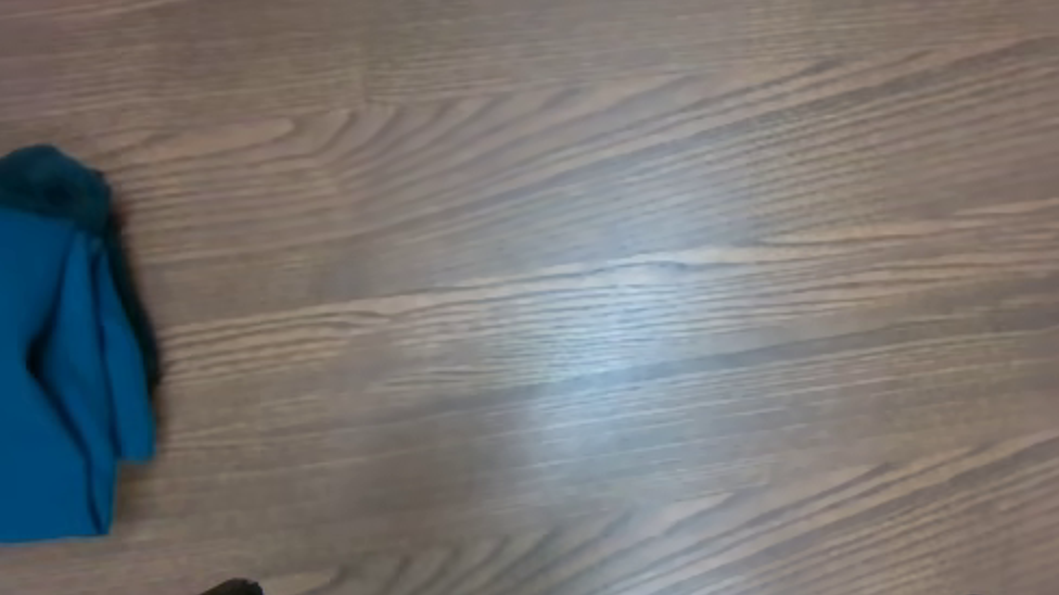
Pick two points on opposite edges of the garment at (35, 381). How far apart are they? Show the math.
Actual span ≈ 21.5 cm
Opposite edges: (35, 148), (35, 539)
Apparent span = 539 − 148 = 391 px
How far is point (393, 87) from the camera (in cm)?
45.7
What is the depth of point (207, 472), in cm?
42.7
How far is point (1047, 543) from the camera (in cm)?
49.0
